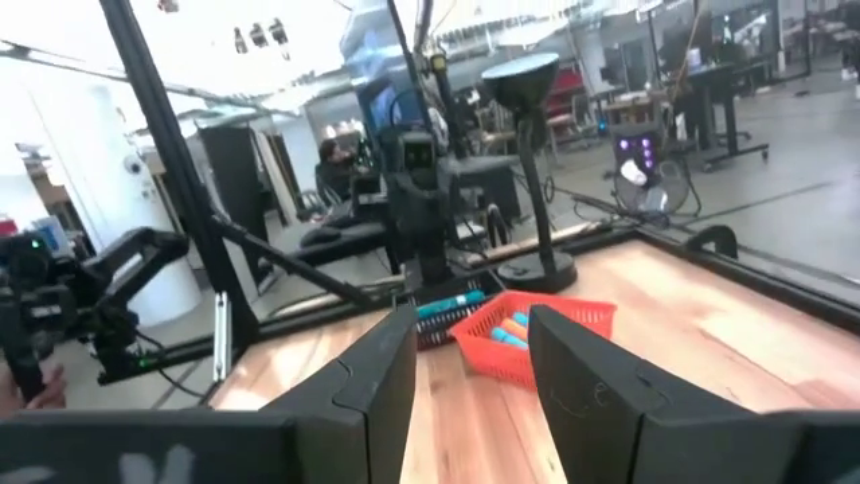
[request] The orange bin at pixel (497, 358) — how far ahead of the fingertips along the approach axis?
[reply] about 11.5 inches
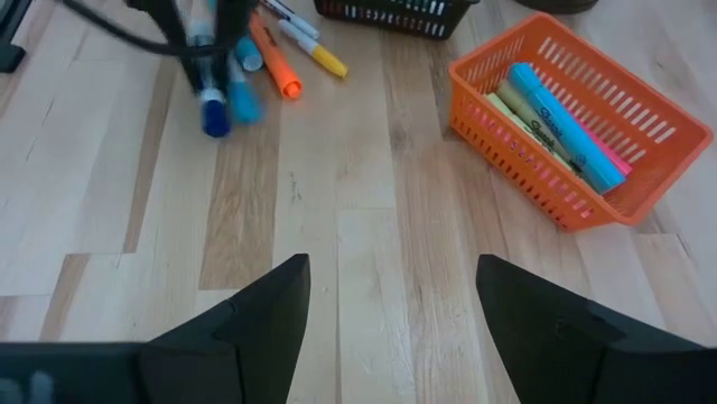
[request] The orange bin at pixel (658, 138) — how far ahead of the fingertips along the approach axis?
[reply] about 6.7 inches
